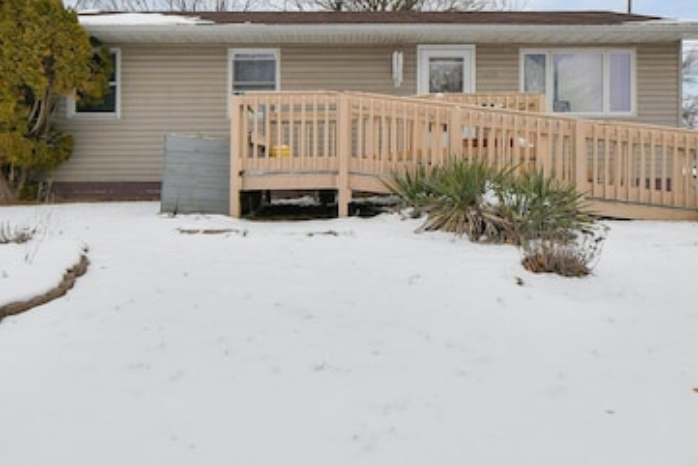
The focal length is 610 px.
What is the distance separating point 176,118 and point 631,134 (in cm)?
732

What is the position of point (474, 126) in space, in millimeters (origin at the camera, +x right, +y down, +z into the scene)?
(1498, -1272, 7077)

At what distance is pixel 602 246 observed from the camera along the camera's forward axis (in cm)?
531

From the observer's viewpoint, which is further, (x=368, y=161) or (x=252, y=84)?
(x=252, y=84)

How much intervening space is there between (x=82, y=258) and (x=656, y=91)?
941cm

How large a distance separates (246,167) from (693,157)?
5394mm

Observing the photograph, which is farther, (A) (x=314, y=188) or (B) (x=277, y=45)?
(B) (x=277, y=45)

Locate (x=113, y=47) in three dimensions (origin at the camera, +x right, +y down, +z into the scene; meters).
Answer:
(-4.03, -3.21, 10.44)

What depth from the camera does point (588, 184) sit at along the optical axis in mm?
7095

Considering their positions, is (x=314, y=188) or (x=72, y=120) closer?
(x=314, y=188)

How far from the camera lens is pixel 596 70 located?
10.2m

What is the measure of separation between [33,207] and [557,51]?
8.81 metres

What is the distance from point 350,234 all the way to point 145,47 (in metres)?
6.79

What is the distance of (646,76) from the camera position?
10064mm

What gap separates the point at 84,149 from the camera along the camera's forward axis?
10658 millimetres

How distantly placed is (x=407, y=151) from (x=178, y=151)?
2.81 m

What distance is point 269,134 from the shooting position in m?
7.54

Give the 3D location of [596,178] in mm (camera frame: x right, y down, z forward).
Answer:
(2993, -663, 7175)

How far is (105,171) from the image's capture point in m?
10.7

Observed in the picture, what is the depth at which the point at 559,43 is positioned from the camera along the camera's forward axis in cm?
1012

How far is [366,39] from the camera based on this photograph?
33.3ft
